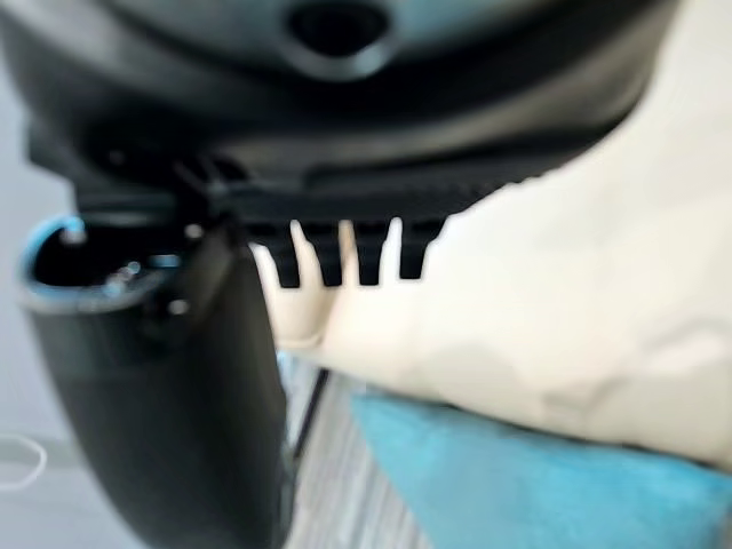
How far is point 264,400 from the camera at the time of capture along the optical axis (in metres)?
0.10

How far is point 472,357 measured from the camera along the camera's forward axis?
0.31 meters

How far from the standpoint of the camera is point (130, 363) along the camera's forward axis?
0.221 ft

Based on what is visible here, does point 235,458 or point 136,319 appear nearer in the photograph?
point 136,319

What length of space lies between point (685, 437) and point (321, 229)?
251mm

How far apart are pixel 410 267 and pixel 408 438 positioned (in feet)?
1.11

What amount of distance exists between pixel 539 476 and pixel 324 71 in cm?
32.8

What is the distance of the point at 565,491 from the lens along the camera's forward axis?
25.9 cm

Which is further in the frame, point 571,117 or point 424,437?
point 424,437

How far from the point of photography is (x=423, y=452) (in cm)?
38.9

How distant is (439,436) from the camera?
0.38 metres

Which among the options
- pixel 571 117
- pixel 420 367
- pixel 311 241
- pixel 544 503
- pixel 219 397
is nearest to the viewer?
pixel 571 117

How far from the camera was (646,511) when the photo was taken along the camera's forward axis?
217 millimetres

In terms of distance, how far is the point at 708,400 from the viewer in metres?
0.19

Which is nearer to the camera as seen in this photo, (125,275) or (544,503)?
(125,275)

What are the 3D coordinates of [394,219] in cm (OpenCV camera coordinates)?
(0.7, -1.6, 8.1)

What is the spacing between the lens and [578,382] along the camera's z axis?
0.24m

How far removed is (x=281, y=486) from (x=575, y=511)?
252 mm

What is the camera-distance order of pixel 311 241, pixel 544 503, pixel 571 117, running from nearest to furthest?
1. pixel 571 117
2. pixel 311 241
3. pixel 544 503

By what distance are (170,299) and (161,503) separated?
0.05 m

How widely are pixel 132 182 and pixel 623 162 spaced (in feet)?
0.99

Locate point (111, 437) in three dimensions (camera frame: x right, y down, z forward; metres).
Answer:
(-0.054, 0.032, 0.073)

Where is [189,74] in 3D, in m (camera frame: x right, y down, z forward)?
(-0.023, -0.028, 0.046)
